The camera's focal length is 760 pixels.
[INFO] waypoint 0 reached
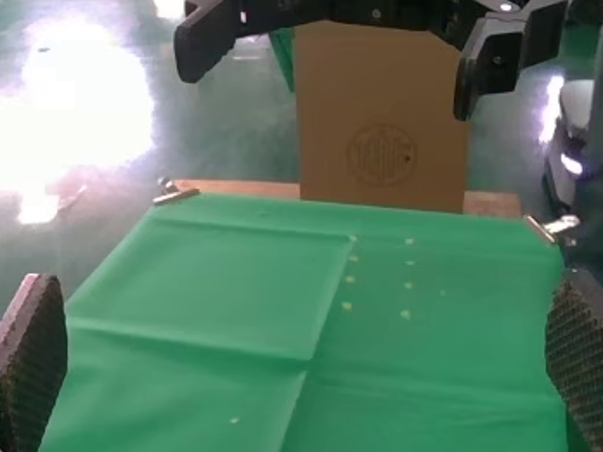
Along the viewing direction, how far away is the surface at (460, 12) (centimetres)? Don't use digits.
Thirty centimetres

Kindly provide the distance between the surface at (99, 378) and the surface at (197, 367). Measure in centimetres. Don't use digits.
Ten centimetres

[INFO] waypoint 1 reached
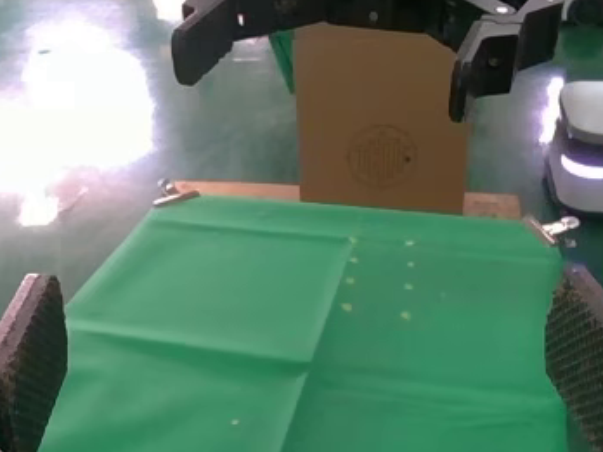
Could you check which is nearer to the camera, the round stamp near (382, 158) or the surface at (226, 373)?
The surface at (226, 373)

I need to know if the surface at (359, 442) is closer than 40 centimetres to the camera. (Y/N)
N

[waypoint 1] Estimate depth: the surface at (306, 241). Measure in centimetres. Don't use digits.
One hundred three centimetres

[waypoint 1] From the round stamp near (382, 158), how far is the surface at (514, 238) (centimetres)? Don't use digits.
Sixty-six centimetres

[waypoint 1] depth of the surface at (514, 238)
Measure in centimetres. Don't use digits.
One hundred seven centimetres

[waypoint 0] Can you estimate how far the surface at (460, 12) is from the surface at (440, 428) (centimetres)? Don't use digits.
Fifty-three centimetres

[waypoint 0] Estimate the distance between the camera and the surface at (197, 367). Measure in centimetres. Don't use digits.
Eighty-one centimetres

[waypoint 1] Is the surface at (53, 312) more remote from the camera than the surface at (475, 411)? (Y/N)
N

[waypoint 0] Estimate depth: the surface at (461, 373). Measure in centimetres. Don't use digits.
Eighty-two centimetres

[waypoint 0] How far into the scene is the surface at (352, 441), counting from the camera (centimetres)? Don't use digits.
Seventy-three centimetres

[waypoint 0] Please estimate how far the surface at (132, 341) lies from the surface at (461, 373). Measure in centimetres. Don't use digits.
Thirty-six centimetres

